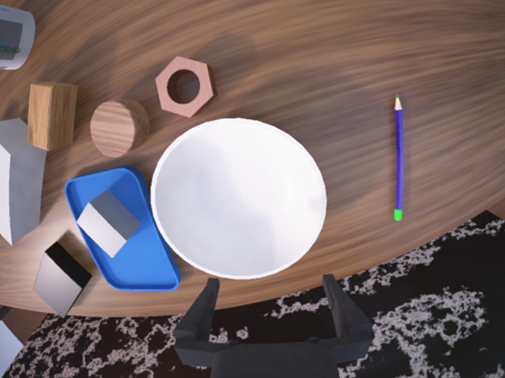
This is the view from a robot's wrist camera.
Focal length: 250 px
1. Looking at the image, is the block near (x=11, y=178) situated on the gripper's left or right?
For the block near (x=11, y=178), it's left.
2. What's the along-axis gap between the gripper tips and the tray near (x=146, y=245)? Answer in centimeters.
That'd be 5.9 centimeters.
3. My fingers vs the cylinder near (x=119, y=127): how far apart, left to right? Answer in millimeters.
Looks like 109 millimeters left.
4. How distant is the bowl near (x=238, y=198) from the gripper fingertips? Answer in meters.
0.073 meters in a straight line.
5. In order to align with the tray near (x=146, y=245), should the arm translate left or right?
Left!
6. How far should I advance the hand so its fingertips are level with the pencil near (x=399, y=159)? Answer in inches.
Roughly 2.3 inches.
